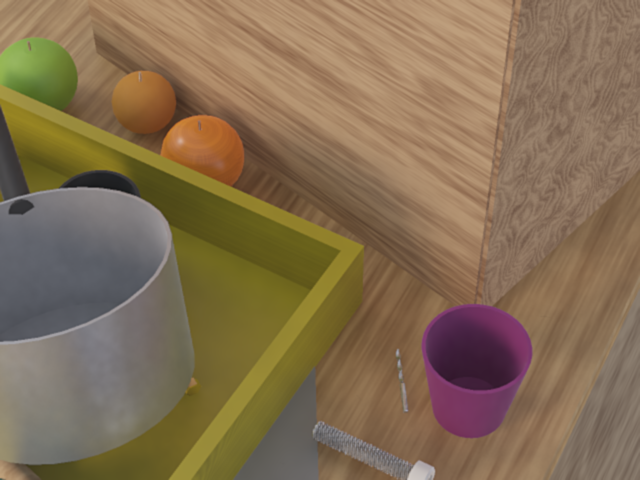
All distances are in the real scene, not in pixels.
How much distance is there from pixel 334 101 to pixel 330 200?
126 millimetres

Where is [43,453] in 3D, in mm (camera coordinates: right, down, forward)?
(-201, 156, 1025)

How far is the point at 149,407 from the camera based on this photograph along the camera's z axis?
1041 mm

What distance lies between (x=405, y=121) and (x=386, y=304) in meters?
0.185

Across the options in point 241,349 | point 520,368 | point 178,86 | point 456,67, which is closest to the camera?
point 456,67

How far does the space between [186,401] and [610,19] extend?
45.3 cm

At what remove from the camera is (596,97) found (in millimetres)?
1135

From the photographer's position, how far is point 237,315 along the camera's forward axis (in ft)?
3.957

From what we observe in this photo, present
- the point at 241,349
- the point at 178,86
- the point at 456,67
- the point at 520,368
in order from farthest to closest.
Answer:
the point at 178,86 > the point at 241,349 > the point at 520,368 > the point at 456,67

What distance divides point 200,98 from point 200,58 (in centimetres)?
5.4

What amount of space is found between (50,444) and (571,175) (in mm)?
485

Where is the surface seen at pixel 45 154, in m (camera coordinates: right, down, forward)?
(-0.254, -0.079, 1.303)

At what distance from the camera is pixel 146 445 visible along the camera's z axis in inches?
44.21

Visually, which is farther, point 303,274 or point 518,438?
point 303,274

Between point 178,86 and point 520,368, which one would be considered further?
point 178,86

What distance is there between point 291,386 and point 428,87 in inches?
10.55

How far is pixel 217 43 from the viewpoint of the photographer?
4.083ft

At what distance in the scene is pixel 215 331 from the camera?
1195mm

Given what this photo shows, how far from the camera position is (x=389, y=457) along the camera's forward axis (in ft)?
3.586

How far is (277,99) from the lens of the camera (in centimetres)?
122.7

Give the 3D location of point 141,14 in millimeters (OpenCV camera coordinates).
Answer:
(-167, -210, 1313)

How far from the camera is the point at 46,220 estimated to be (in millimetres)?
1141

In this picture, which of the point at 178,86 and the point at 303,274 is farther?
the point at 178,86
